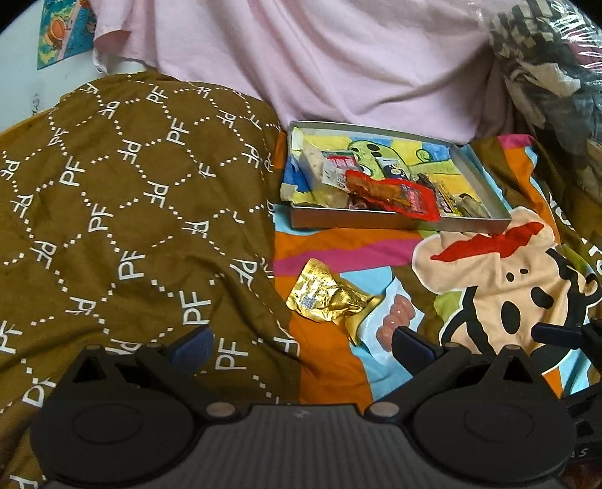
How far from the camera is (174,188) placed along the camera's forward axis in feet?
0.924

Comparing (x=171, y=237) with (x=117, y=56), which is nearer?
(x=171, y=237)

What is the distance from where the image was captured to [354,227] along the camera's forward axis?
1.139 ft

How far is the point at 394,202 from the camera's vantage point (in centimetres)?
33.3

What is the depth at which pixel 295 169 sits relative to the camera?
0.399 m

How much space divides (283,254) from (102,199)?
0.711ft

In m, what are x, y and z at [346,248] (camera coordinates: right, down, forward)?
(0.052, -0.015, 0.336)

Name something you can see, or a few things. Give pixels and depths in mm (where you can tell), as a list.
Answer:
- brown quilt (124,210): 236 mm
- cartoon poster (62,32)

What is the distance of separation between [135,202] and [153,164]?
2.35 inches

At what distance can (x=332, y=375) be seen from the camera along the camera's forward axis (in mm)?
237

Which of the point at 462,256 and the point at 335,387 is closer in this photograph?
the point at 335,387

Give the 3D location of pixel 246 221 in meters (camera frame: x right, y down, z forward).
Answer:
(-0.064, -0.045, 0.310)

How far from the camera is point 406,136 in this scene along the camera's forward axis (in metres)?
0.494

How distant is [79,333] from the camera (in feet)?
0.498

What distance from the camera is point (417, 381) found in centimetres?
7.1

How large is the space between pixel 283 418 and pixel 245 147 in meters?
0.338

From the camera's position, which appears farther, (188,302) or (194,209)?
(194,209)

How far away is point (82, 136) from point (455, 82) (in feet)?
2.326
